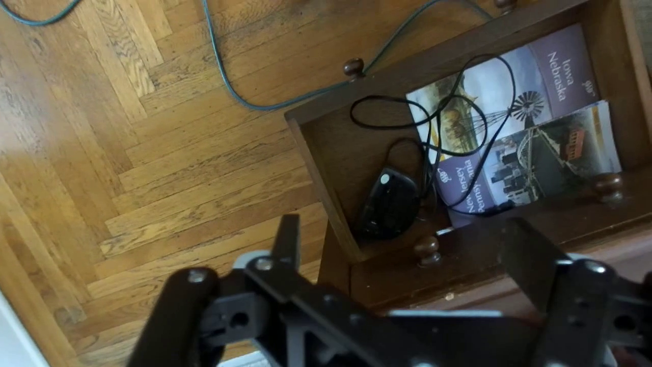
Has the spot at pixel 485,340 got more than 20 centimeters of space between it and the camera? No.
Please give distance of the spot at pixel 547,278 from the alarm near 395,206. In centimetres, please. Approx. 34.8 centimeters.
Which is at less depth: the alarm near 395,206 or the spot at pixel 547,278? The spot at pixel 547,278.
Which one is deeper in the image, the spot at pixel 271,29 or the spot at pixel 583,203? The spot at pixel 271,29.
What's the z-distance of the spot at pixel 61,201 from the camera in centimetres? Approx. 107.9 centimeters.
how about the spot at pixel 107,256, is it farther than 50 centimeters from the camera Yes.
How far does the camera sit from the spot at pixel 97,270 in centimetres? Approx. 112.8 centimeters.
